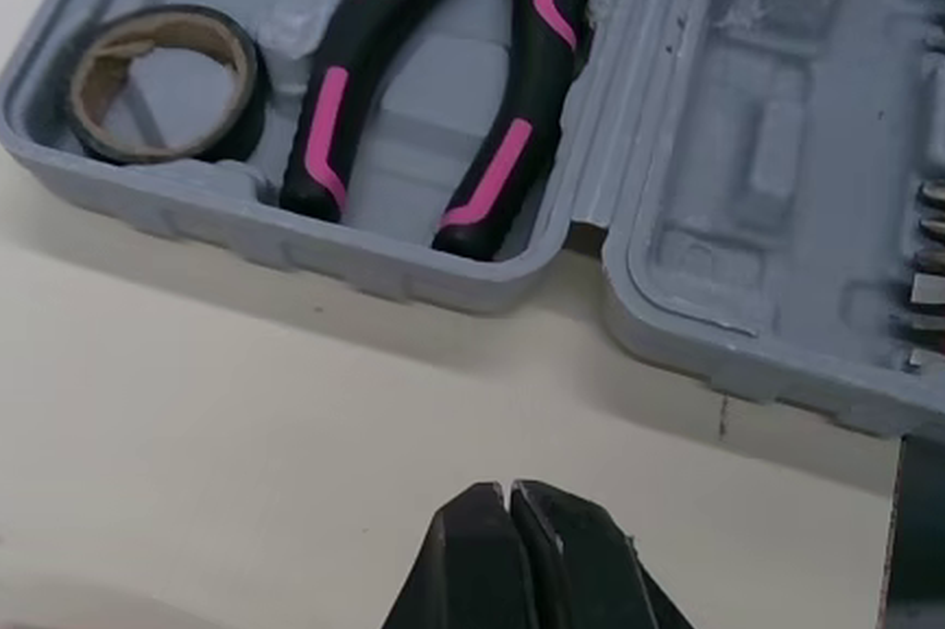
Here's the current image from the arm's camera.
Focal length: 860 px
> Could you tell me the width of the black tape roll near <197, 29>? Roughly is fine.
4 cm
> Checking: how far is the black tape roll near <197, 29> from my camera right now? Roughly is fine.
18 cm
